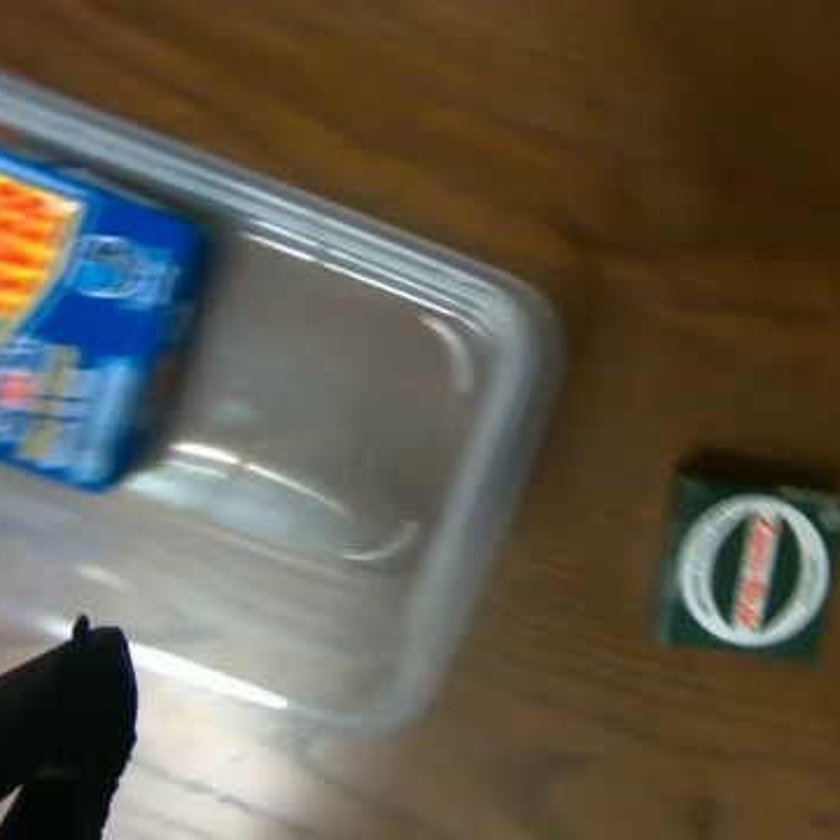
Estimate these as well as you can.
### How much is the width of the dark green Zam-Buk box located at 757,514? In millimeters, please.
64 millimeters.

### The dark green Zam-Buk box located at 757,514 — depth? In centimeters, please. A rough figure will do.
28 centimeters.

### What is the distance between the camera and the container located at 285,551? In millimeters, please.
300 millimeters.

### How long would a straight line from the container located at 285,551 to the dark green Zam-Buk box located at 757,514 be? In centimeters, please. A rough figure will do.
18 centimeters.

